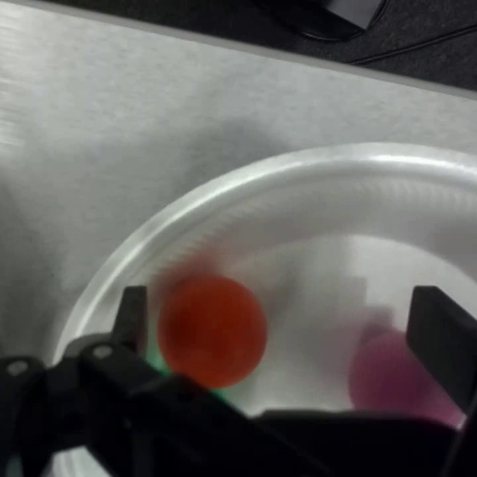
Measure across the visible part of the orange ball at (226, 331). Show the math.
Real span ≈ 4.2 cm
Opposite edges: (158, 331), (266, 331)
Apparent span = 266 − 158 = 108 px
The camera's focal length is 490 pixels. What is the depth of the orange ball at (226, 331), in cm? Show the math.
Distance = focal length × real span / apparent span = 490 × 4.2 / 108 = 19.1 cm
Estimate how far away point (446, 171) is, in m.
0.162
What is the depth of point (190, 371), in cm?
18.0
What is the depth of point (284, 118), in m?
0.185
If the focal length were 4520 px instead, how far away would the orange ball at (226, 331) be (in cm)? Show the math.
Distance = focal length × real span / apparent span = 4520 × 4.2 / 108 = 175.8 cm
